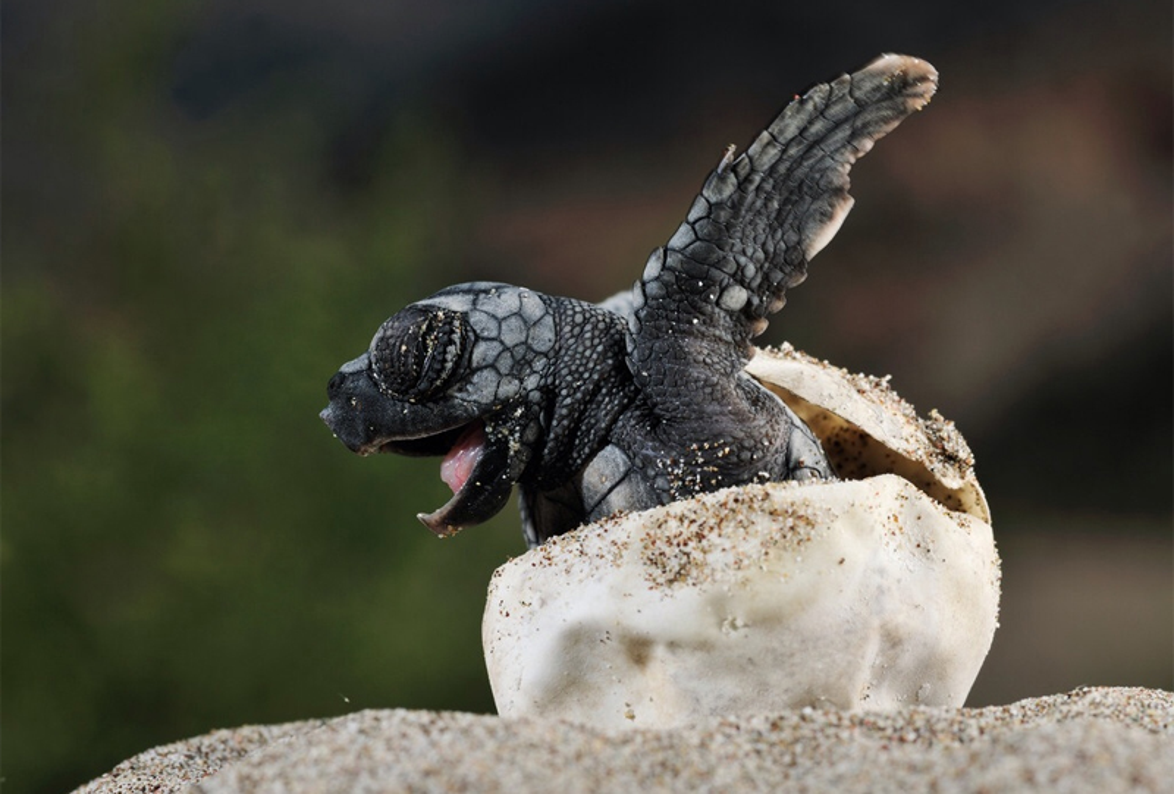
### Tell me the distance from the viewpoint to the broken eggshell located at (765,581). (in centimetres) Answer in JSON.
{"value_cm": 13.0}

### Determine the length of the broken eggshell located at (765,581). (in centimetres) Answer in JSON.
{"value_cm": 4.0}

